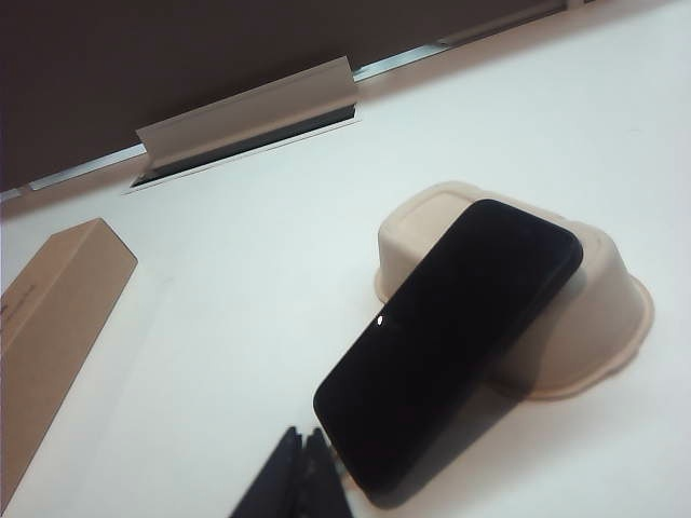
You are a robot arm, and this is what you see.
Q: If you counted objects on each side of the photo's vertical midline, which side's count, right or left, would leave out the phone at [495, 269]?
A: Left
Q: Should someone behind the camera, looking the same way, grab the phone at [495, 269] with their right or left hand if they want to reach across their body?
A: Left
